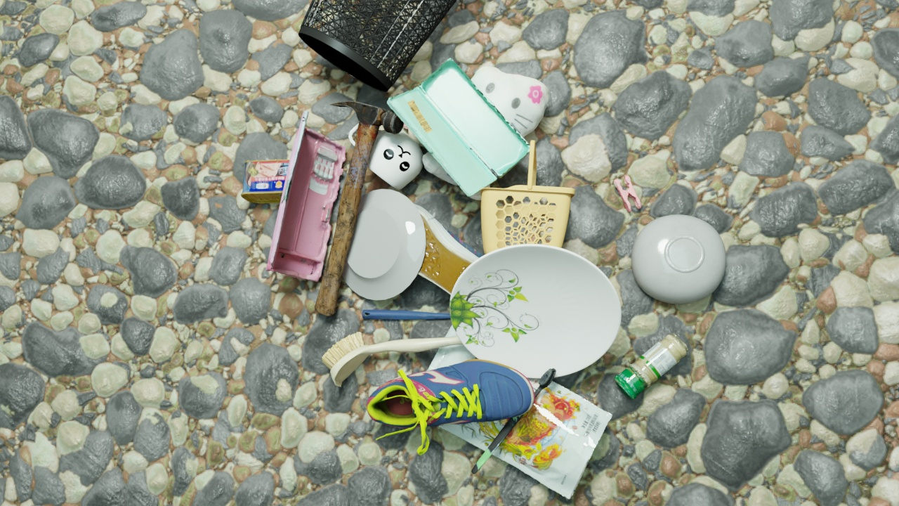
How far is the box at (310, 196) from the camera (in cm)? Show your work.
Edge pixels: (307, 111), (274, 271)
Physical span across the view: about 25.1 cm
Span in the image = sqrt((307 - 274)^2 + (271 - 111)^2) = 163 px
Focal length: about 640 px
Distance = focal length * physical span / span in the image = 640 * 25.1 / 163 = 98.6 cm
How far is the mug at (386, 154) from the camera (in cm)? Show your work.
Edge pixels: (355, 125), (417, 175)
Physical span across the view: about 12.4 cm
Span in the image = sqrt((417 - 355)^2 + (175 - 125)^2) = 80 px
Distance = focal length * physical span / span in the image = 640 * 12.4 / 80 = 99.2 cm
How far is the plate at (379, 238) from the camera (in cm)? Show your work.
Edge pixels: (399, 192), (372, 300)
Physical span across the view: about 17.2 cm
Span in the image = sqrt((399 - 372)^2 + (300 - 192)^2) = 111 px
Distance = focal length * physical span / span in the image = 640 * 17.2 / 111 = 99.2 cm
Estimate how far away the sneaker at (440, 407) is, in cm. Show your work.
Edge pixels: (380, 437), (529, 380)
Physical span across the view: about 22.3 cm
Span in the image = sqrt((529 - 380)^2 + (437 - 380)^2) = 160 px
Distance = focal length * physical span / span in the image = 640 * 22.3 / 160 = 89.2 cm
